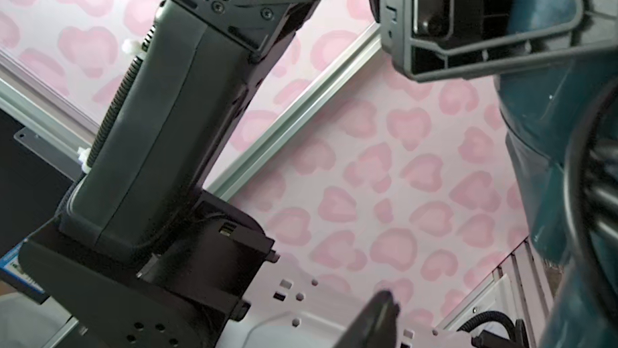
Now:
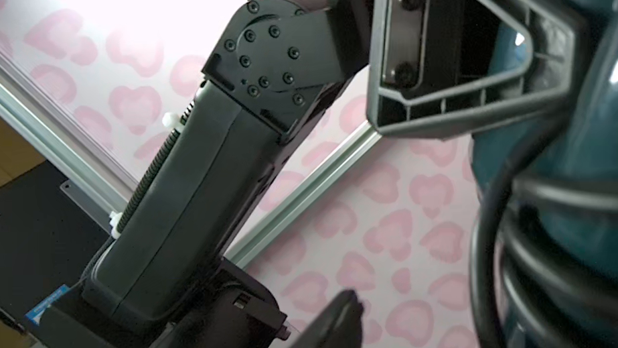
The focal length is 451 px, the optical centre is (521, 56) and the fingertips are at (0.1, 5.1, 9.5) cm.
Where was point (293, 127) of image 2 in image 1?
[264, 43]
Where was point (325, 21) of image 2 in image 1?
out of view
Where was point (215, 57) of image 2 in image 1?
out of view
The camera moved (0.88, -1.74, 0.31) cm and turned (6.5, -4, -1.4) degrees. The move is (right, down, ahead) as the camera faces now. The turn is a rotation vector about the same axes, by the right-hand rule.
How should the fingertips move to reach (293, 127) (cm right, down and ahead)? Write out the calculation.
Same point in image 1: (264, 43)
Lens distortion: small, but non-square pixels can throw off triangulation
Estimated depth ≈ 26.1 cm
Right of the camera ≈ -13.2 cm
Down from the camera ≈ 3.8 cm
Offset = (right, down, depth) − fingertips = (-13.2, 3.8, 26.1) − (0.1, 5.1, 9.5) = (-13.3, -1.3, 16.6) cm
Would the fingertips close on that exact spot? no
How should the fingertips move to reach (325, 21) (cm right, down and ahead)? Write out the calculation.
Same point in image 1: out of view, so can't triangulate
Estimated depth ≈ 24.0 cm
Right of the camera ≈ -10.5 cm
Down from the camera ≈ -1.7 cm
Offset = (right, down, depth) − fingertips = (-10.5, -1.7, 24.0) − (0.1, 5.1, 9.5) = (-10.6, -6.8, 14.5) cm
Would the fingertips close on that exact spot? no
